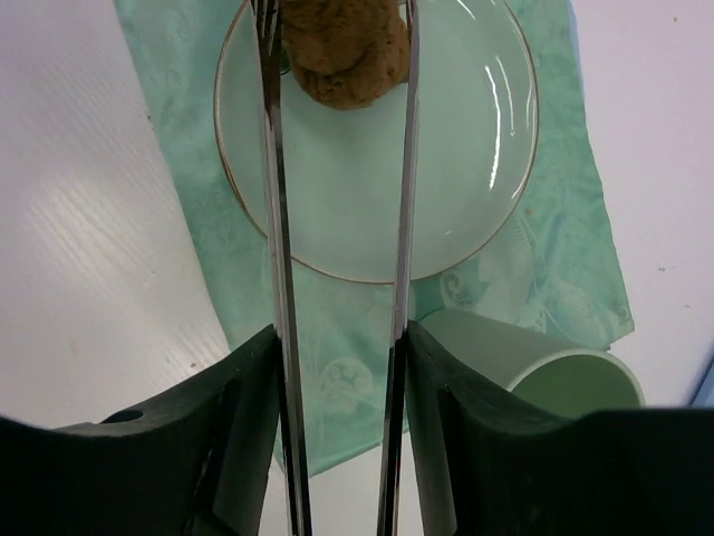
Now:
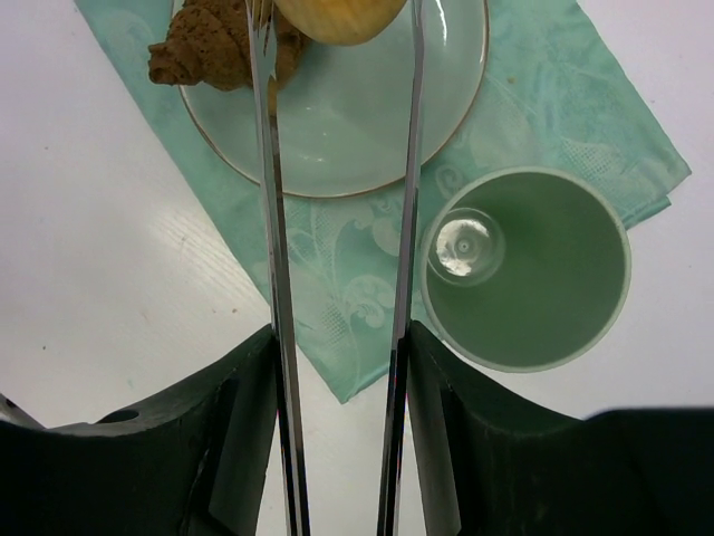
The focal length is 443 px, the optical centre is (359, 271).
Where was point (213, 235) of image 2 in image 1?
[194, 277]
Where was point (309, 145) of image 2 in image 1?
[334, 214]
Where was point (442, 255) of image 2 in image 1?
hidden
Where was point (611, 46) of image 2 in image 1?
[606, 208]
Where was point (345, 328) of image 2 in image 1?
[314, 408]
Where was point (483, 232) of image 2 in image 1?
hidden
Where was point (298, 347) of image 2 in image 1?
hidden
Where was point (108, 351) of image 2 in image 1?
[5, 384]
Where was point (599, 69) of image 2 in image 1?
[594, 225]
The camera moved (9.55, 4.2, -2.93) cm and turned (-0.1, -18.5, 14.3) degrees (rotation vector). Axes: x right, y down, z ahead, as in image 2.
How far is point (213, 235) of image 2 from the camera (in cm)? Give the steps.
Match in image 1: (194, 277)
Lens distortion: small
With the camera's turn undone = (194, 277) rotated by (0.1, 18.5, -14.3) degrees = (349, 297)
Shift in x = 349 - 213 = 136 px
Pixels from centre = 349 - 359 = -10 px
Depth = (focal length * move right - pixels from centre * move ahead) / shift = (443 * 9.55 - (-10) * (-2.93)) / 136 = (4230.65 - 29.3) / 136 = 4201.35 / 136 = 30.9 cm
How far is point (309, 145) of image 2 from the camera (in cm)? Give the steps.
Match in image 1: (334, 214)
Lens distortion: small
With the camera's turn undone = (334, 214) rotated by (0.1, 18.5, -14.3) degrees = (464, 201)
Shift in x = 464 - 309 = 155 px
Pixels from centre = 464 - 359 = 105 px
Depth = (focal length * move right - pixels from centre * move ahead) / shift = (443 * 9.55 - 105 * (-2.93)) / 155 = (4230.65 - (-307.65)) / 155 = 4538.3 / 155 = 29.3 cm
